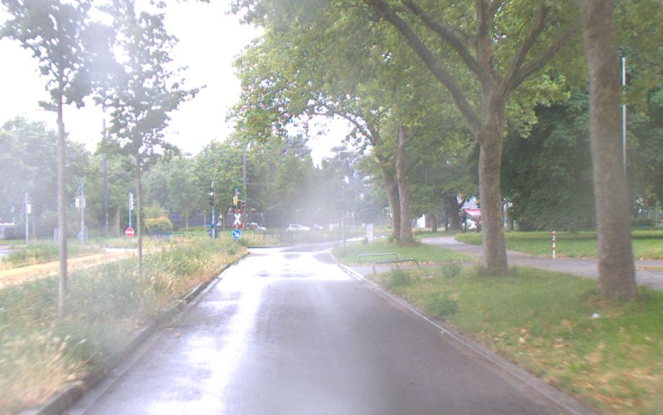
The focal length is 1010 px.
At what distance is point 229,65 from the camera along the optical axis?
53.6 m

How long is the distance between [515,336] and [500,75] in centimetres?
1717

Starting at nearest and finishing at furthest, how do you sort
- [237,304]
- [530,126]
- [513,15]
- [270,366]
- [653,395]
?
1. [653,395]
2. [270,366]
3. [237,304]
4. [513,15]
5. [530,126]

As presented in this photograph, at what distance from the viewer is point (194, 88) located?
2093 cm

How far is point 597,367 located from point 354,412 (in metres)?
3.36

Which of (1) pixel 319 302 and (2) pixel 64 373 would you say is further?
(1) pixel 319 302

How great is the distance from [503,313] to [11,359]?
8890 millimetres

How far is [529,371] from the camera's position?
10.5 meters

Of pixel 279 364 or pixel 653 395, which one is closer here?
pixel 653 395

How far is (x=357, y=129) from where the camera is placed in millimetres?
52906

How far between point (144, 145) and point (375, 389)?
12.0m

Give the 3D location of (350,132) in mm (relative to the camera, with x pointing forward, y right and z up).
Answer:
(52752, 1011, 3687)

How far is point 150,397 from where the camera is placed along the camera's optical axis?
8.80 meters

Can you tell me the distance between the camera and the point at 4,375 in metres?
8.62

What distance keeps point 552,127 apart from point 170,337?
40276mm

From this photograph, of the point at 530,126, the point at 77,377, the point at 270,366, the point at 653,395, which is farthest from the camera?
the point at 530,126

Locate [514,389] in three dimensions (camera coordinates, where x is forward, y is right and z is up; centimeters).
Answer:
(962, 172, -164)

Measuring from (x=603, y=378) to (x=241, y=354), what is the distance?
4272 mm

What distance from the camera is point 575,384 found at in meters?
9.35

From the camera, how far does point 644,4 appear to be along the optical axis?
2476 cm

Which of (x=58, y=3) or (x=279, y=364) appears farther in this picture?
(x=58, y=3)

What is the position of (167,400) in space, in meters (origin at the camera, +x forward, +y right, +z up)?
(8.69, -1.42, -1.59)

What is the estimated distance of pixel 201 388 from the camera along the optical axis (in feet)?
30.7
